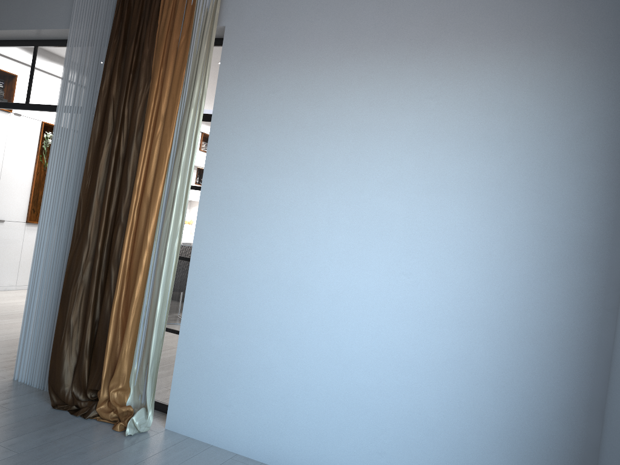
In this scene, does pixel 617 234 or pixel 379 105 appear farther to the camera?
pixel 379 105

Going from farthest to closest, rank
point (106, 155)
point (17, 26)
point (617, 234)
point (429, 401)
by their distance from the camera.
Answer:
point (17, 26), point (106, 155), point (429, 401), point (617, 234)

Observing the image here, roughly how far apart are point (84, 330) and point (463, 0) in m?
3.15

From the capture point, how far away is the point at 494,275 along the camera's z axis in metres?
2.81

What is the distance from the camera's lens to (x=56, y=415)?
3.50 m

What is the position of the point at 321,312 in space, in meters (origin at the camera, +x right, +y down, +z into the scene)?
(0.07, 0.55, 3.17)

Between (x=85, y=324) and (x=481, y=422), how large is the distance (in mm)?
2575

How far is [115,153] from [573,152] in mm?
2836

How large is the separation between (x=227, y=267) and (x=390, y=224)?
1099 mm

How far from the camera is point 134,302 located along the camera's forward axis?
138 inches

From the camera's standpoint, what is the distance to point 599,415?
2.58m

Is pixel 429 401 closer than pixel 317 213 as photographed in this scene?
Yes

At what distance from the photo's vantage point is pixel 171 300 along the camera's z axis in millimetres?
3860

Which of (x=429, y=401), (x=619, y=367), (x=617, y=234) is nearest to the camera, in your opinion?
(x=619, y=367)

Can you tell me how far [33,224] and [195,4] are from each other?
532 centimetres

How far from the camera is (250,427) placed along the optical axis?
10.8ft

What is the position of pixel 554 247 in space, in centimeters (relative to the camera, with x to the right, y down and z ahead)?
(124, 15, 271)

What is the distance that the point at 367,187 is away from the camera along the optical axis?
3.12 meters

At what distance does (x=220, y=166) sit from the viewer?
139 inches

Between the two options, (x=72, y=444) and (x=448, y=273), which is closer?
(x=448, y=273)

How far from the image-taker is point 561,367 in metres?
2.65

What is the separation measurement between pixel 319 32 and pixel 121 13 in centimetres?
152

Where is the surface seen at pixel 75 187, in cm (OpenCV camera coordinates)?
(-172, -23, 395)
